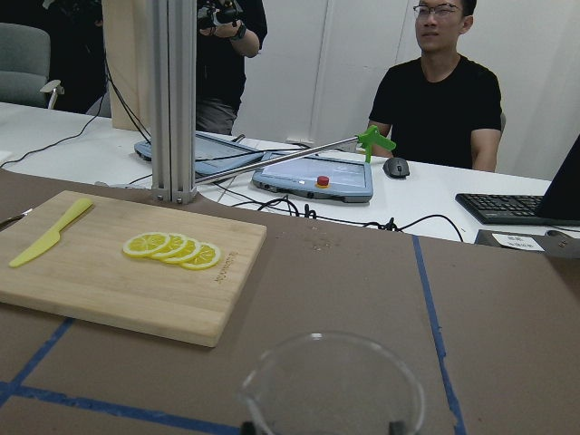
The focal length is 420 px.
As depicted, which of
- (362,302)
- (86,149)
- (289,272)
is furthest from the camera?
(86,149)

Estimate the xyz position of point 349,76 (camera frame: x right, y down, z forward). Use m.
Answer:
(0.337, -0.807, 2.422)

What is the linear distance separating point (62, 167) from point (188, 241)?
0.659 metres

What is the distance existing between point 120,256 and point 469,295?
0.454 meters

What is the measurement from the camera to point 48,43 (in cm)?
229.4

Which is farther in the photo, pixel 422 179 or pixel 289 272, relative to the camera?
pixel 422 179

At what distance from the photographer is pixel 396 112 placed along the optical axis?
1630 millimetres

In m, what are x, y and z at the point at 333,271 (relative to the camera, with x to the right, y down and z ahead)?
(0.057, 0.076, 0.573)

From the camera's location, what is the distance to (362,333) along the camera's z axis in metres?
0.474

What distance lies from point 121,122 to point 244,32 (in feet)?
1.758

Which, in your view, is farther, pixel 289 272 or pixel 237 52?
pixel 237 52

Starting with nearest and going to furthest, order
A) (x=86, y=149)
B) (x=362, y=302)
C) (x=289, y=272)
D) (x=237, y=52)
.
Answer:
(x=362, y=302), (x=289, y=272), (x=86, y=149), (x=237, y=52)

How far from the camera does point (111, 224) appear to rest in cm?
58.7

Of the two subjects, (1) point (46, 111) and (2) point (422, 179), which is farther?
(1) point (46, 111)

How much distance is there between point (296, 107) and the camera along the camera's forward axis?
8.347 feet

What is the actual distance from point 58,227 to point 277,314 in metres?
0.316

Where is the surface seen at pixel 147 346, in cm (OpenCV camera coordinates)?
(-14.5, 13.1, 42.2)

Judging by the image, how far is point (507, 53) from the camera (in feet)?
7.482

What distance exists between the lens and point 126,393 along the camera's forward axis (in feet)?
1.220

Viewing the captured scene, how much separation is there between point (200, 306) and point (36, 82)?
2.418 m

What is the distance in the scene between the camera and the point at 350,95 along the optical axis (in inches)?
97.25

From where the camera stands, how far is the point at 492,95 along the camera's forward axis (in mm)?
1493

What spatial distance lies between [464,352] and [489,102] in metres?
1.278
